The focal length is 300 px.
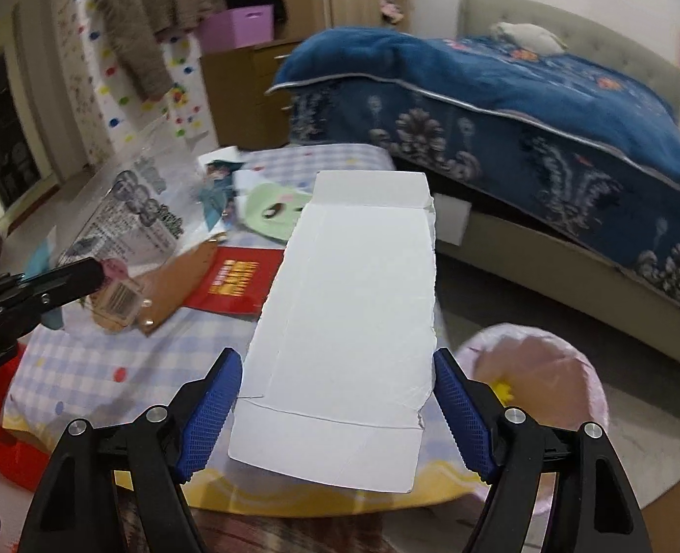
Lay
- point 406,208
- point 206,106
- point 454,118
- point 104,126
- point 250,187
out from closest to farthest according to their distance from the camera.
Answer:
point 406,208, point 250,187, point 454,118, point 104,126, point 206,106

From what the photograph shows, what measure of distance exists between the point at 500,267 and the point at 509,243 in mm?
71

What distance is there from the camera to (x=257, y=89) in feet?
3.933

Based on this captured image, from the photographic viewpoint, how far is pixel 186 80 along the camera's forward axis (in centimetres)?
122.6

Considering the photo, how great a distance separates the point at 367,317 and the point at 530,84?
1.687ft

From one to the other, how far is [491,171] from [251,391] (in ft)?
1.714

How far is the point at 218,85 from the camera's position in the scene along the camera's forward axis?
1285 mm

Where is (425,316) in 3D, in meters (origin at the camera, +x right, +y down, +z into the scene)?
(0.036, 0.017, 0.124)

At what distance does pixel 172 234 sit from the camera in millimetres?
167

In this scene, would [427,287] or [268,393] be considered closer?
[268,393]

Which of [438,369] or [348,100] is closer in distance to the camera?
[438,369]

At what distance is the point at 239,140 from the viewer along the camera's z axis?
4.915 ft

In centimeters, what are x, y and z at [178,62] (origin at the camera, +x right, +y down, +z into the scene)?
(-84.6, -113.0, 113.1)

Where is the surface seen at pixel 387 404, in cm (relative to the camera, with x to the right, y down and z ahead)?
(1.7, 4.6, 10.2)

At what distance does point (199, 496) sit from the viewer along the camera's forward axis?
13.6 cm

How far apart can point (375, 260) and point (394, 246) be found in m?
0.013

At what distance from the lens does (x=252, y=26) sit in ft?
3.488

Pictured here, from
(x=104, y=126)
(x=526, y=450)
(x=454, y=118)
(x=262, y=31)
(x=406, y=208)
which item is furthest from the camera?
(x=262, y=31)

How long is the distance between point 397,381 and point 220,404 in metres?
0.064

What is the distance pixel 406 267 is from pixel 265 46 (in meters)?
1.472

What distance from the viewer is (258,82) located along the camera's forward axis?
1.178 meters

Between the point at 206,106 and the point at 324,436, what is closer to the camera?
the point at 324,436

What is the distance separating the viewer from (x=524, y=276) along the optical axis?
58.8 cm
